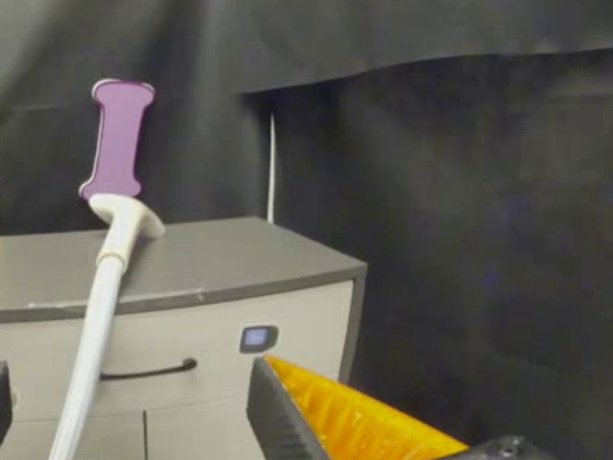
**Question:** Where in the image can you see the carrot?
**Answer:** The camera can't see the carrot from here.

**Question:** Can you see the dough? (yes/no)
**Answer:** no

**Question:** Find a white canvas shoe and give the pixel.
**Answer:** I can't find the white canvas shoe in this picture.

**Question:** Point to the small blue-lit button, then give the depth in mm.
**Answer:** x=257, y=337, 505 mm

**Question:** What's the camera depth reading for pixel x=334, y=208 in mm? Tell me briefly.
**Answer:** The range from the camera to pixel x=334, y=208 is 895 mm.

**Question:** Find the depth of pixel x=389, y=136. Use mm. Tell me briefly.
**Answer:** The estimated depth of pixel x=389, y=136 from the camera is 755 mm.

